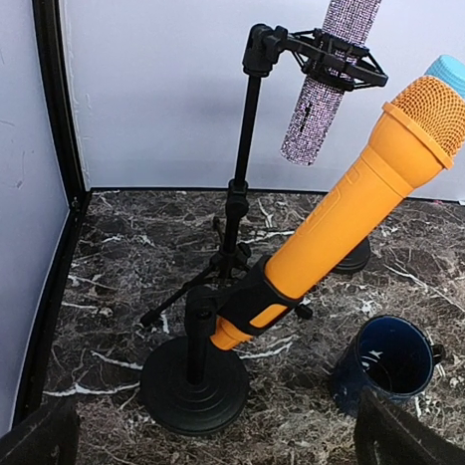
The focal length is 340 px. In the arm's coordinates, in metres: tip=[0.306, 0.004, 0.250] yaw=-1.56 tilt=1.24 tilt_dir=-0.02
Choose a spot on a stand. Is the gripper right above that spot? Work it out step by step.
Stand: at (331, 56)
Where the gripper would land: below the picture
Error right in the picture ≈ 0.088 m
Error up in the picture ≈ 0.230 m
Picture right, in the arm's axes = (cos(yaw), sin(yaw)) = (cos(-1.56), sin(-1.56)) = (0.011, -1.000)
Picture up, in the arm's axes = (-sin(yaw), cos(yaw)) = (1.000, 0.011)
Move = error right × picture right + error up × picture up = 0.088 × (0.011, -1.000) + 0.230 × (1.000, 0.011) = (0.231, -0.085) m
New position = tip + move = (0.306, 0.004) + (0.231, -0.085) = (0.537, -0.081) m
Distance to move = √(0.231² + (-0.085)²) = 0.246 m
Lined up (within 0.02 m)? 0.246 ≥ 0.02, so no
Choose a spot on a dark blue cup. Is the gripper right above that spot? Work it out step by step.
Dark blue cup: at (390, 357)
Where the gripper would land: below the picture
Error right in the picture ≈ 0.211 m
Error up in the picture ≈ 0.116 m
Picture right, in the arm's axes = (cos(yaw), sin(yaw)) = (cos(-1.56), sin(-1.56)) = (0.011, -1.000)
Picture up, in the arm's axes = (-sin(yaw), cos(yaw)) = (1.000, 0.011)
Move = error right × picture right + error up × picture up = 0.211 × (0.011, -1.000) + 0.116 × (1.000, 0.011) = (0.118, -0.210) m
New position = tip + move = (0.306, 0.004) + (0.118, -0.210) = (0.424, -0.206) m
Distance to move = √(0.118² + (-0.210)²) = 0.241 m
Lined up (within 0.02 m)? 0.241 ≥ 0.02, so no
